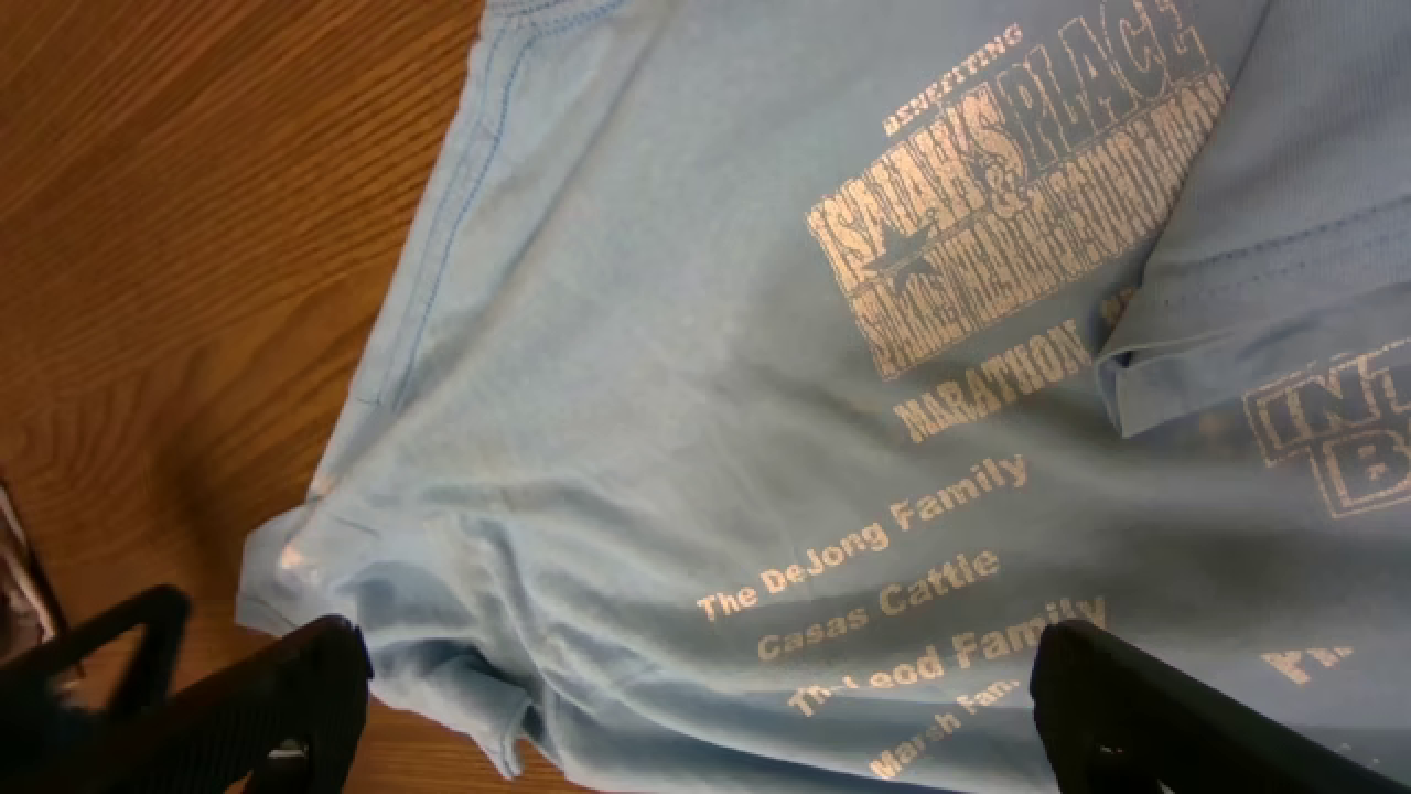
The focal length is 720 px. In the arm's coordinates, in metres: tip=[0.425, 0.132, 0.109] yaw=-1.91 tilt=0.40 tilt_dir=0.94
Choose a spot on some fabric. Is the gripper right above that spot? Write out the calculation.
Fabric: at (885, 367)
Spot straight below the gripper: (860, 400)
Gap right in the image ~ 0.006 m
Gap up in the image ~ 0.011 m
Image right, in the arm's axes = (cos(yaw), sin(yaw)) = (cos(-1.91), sin(-1.91)) = (-0.333, -0.943)
Image up, in the arm's axes = (-sin(yaw), cos(yaw)) = (0.943, -0.333)
Move = gap right * image right + gap up * image up = 0.006 * (-0.333, -0.943) + 0.011 * (0.943, -0.333) = (0.008, -0.009) m
Goal = tip + move = (0.425, 0.132) + (0.008, -0.009) = (0.433, 0.123) m
Length of the move = sqrt(0.008**2 + (-0.009)**2) = 0.012 m
Lined up (within 0.02 m)? 0.012 < 0.02, so yes
